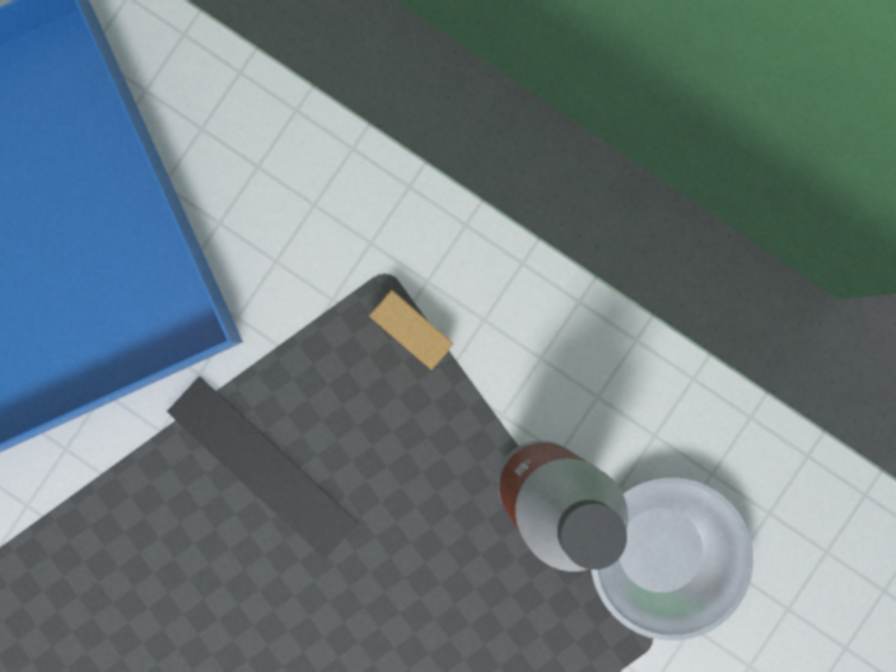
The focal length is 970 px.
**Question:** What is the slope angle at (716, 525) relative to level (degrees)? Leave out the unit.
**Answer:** 41

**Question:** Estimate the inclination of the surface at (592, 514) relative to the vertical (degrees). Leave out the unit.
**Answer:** 90

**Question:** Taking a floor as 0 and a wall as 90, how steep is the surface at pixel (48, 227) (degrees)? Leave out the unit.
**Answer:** 0

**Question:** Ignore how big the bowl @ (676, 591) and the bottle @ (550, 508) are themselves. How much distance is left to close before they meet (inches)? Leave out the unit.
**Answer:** 0.4

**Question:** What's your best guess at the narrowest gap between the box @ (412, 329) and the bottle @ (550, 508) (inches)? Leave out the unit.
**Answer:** 2.9

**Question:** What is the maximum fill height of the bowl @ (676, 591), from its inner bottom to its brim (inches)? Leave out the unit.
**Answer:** 1.0

